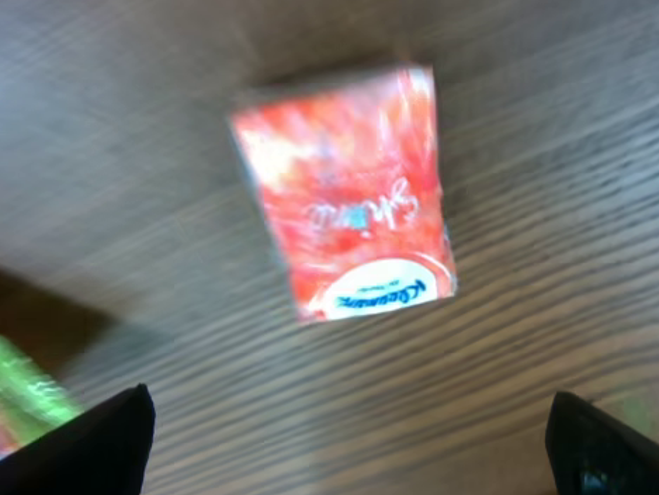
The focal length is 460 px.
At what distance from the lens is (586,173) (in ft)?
0.511

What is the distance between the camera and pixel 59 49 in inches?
5.21

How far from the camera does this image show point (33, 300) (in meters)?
0.177

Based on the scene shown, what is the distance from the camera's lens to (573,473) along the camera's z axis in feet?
0.269

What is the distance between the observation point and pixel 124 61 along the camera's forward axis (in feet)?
0.439

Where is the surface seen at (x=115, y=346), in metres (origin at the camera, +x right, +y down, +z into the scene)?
(-0.087, 0.041, 0.190)

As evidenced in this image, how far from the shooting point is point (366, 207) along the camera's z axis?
0.417 feet

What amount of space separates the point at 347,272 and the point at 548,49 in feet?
0.299

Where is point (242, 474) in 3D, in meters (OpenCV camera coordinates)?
(-0.045, 0.117, 0.237)

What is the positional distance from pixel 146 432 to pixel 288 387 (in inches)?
4.51

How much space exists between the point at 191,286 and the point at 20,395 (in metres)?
0.069

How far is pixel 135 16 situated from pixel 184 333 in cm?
11.6

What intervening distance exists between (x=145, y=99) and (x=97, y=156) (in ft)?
0.085

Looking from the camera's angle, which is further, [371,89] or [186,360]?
[186,360]

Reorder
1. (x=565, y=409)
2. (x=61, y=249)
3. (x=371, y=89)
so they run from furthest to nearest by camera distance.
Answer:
(x=61, y=249) > (x=371, y=89) > (x=565, y=409)

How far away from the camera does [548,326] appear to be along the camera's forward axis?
0.193 m

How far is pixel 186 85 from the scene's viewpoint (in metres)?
0.138

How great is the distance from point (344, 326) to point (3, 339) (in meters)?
0.136

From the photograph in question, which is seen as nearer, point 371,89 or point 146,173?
point 371,89

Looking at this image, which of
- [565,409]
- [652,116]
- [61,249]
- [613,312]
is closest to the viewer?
[565,409]

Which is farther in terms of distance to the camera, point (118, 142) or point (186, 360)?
point (186, 360)

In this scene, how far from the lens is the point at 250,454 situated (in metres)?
0.229

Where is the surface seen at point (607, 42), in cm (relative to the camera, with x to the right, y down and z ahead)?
(8.5, -6.2, 13.4)
